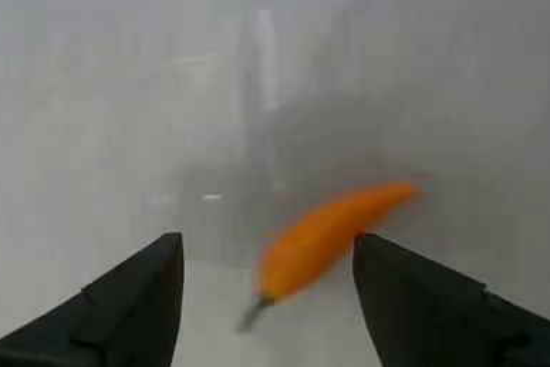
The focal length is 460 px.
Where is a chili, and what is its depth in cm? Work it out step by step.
Location: (327, 239)
Opposite edges: (297, 222), (333, 265)
Size in pixels = √((333 - 297)² + (265 - 222)²) = 56 px
True size ≈ 1.6 cm
Distance from the camera = focal length · true size / size in pixels = 460 · 1.6 / 56 = 13.1 cm
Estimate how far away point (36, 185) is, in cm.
14.7
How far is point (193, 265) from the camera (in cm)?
14.0
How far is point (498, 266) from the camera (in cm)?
12.5
